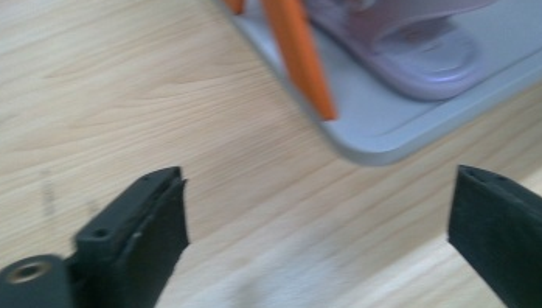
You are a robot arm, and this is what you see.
Seen from the camera, the spot at (232, 100) lies further off than the spot at (298, 282) by about 2.4 inches.
Seen from the camera, the spot at (13, 52) lies further off than the spot at (472, 280) by about 4.6 inches.
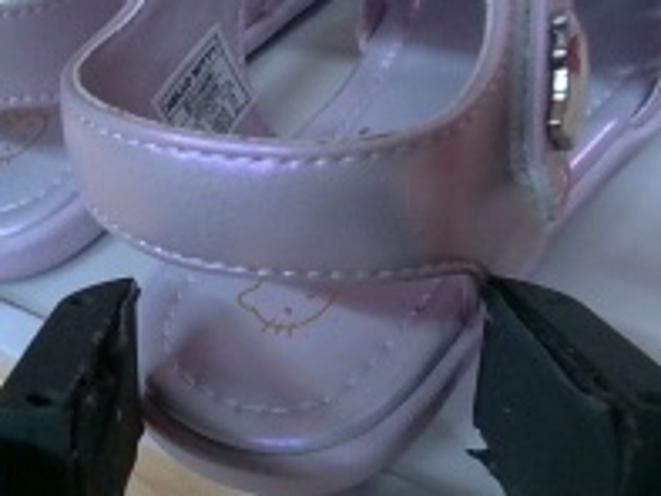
Seen from the camera, the spot at (226, 383) lies further off than the spot at (327, 259) by about 0.9 inches.
Seen from the camera, the spot at (142, 232) lies further off than the spot at (645, 490) by about 0.8 inches.
